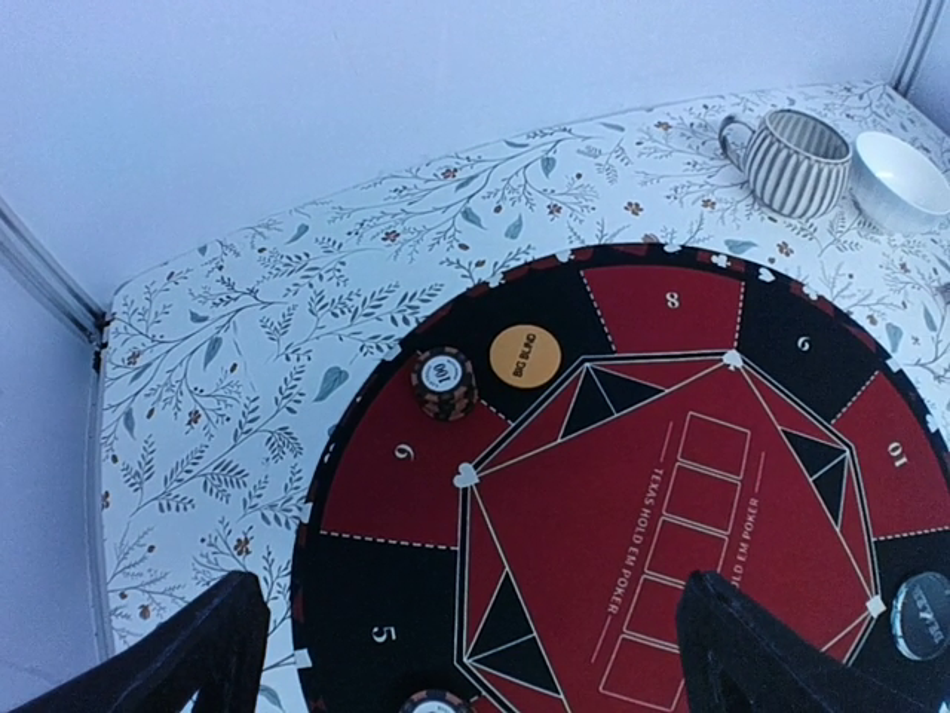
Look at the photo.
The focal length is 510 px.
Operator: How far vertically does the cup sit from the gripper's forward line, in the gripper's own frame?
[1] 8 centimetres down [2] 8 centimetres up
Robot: 2
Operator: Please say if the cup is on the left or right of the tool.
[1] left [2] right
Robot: 2
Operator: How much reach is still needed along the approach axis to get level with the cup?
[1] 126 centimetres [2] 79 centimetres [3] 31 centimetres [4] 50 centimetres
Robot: 3
